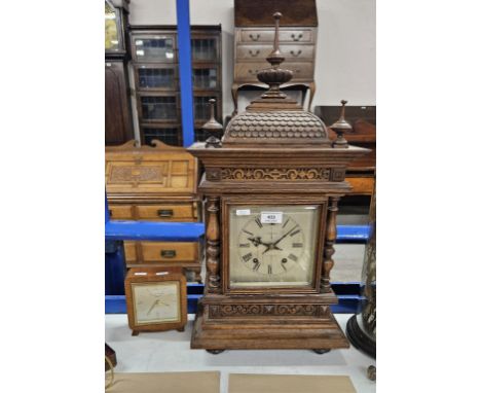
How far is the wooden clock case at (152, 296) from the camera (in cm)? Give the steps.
Endpoints: (156, 266), (156, 331)
True size ≈ 19.0 cm
Size in the image = 331 - 266 = 65 px
Focal length ≈ 300 px
Depth = focal length · true size / size in the image = 300 · 19.0 / 65 = 87.7 cm
